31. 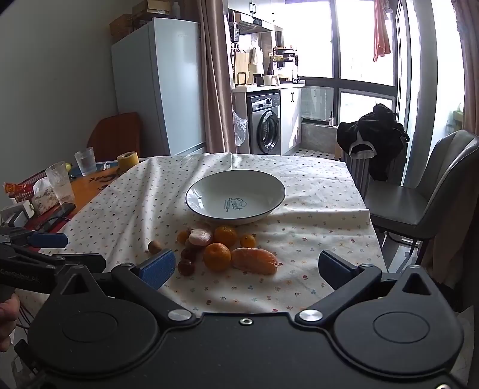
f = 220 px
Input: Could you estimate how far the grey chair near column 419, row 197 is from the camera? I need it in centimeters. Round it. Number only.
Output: 99
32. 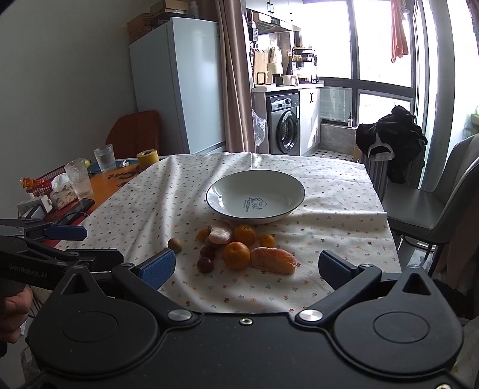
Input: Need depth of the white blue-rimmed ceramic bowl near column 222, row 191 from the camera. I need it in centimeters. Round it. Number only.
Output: 51
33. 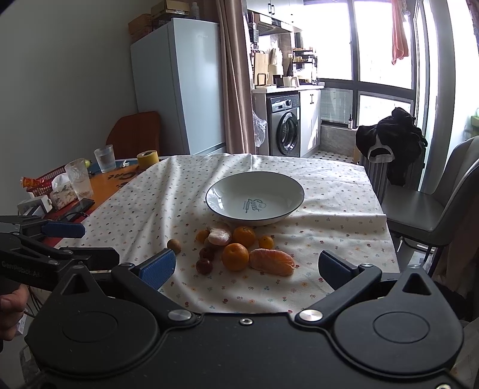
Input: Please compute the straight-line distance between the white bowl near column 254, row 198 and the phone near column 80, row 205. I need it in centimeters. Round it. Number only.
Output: 52
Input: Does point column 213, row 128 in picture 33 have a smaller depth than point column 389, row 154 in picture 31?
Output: No
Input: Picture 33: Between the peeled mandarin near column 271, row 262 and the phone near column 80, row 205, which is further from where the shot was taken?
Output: phone
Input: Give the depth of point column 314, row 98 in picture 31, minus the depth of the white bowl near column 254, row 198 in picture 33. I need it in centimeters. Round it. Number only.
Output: 227
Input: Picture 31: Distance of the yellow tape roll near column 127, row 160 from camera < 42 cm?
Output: No
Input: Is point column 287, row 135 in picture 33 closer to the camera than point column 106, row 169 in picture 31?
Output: No
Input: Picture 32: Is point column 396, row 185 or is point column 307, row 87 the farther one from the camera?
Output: point column 307, row 87
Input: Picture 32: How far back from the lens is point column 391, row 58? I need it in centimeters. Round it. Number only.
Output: 157
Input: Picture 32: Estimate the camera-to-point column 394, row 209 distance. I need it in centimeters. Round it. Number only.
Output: 92
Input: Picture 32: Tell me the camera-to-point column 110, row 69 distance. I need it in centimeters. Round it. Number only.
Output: 115
